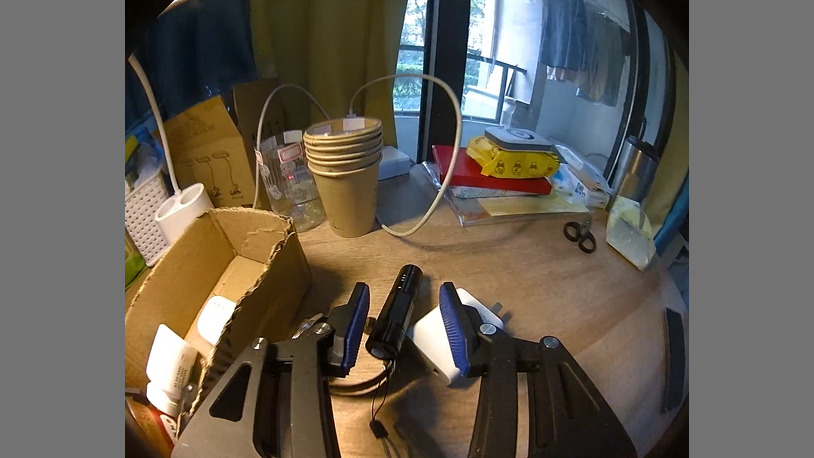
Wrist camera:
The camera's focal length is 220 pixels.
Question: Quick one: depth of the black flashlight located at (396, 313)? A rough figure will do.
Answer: around 126 mm

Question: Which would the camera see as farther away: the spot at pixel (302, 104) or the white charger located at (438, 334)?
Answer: the spot at pixel (302, 104)

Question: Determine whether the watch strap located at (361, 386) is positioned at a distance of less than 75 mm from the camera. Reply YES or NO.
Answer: NO

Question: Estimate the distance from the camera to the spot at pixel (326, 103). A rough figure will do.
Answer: around 272 mm

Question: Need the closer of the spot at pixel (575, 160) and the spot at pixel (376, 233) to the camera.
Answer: the spot at pixel (376, 233)

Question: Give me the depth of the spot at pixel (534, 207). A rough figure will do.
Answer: around 272 mm

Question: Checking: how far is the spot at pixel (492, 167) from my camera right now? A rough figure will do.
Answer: around 254 mm

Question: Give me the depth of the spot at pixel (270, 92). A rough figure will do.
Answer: around 193 mm

